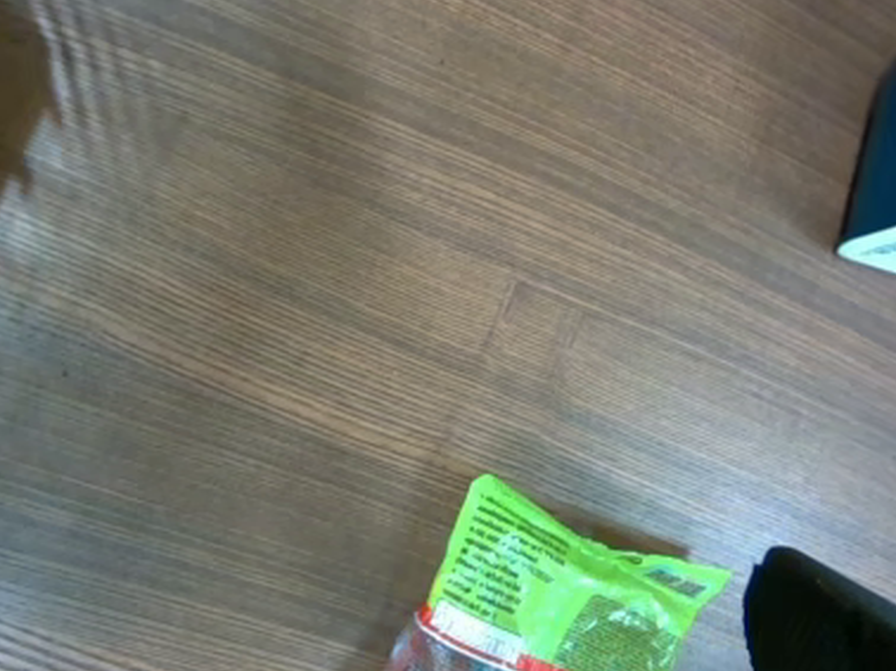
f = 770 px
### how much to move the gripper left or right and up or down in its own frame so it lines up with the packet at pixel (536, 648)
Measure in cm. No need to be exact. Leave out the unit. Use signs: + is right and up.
7, -21

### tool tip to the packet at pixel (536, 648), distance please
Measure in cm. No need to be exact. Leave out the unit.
28

